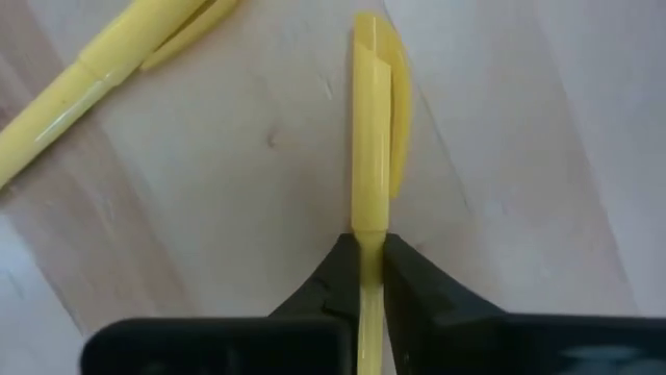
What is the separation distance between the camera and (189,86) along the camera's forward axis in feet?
0.334

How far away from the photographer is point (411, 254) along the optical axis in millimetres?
89

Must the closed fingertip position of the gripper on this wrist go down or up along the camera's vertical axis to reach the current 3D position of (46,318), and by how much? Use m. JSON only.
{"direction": "down", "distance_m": 0.023}

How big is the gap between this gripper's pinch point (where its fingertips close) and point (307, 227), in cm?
2.0

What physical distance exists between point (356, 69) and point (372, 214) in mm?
45

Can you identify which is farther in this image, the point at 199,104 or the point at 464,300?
the point at 199,104

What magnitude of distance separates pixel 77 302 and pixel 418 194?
4.59 inches

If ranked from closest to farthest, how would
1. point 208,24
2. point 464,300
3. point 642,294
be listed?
point 464,300 < point 208,24 < point 642,294

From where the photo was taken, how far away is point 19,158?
3.83 inches

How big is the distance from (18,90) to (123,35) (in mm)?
39

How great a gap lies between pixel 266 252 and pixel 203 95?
5.3 centimetres

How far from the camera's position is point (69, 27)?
0.319ft

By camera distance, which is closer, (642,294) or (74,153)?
(74,153)

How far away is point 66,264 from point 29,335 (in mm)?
27

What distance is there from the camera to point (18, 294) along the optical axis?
0.350ft

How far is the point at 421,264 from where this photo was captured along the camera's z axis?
0.083m

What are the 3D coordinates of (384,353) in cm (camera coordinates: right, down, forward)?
(1.7, 5.4, 11.3)

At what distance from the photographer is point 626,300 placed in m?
0.122

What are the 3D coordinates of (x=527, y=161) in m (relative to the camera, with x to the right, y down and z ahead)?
(0.065, -0.010, 0.112)

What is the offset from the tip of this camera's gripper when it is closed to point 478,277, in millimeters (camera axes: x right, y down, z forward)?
(40, 12, 8)

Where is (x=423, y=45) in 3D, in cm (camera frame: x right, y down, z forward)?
(2.8, -4.5, 10.5)

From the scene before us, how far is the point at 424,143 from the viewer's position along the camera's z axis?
0.358 ft

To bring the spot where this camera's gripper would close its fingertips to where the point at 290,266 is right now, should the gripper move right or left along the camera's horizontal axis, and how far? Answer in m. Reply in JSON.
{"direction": "left", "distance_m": 0.025}

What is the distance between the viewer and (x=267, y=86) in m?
0.103

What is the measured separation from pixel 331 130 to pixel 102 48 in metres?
0.067

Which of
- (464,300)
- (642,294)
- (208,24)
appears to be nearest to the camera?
(464,300)
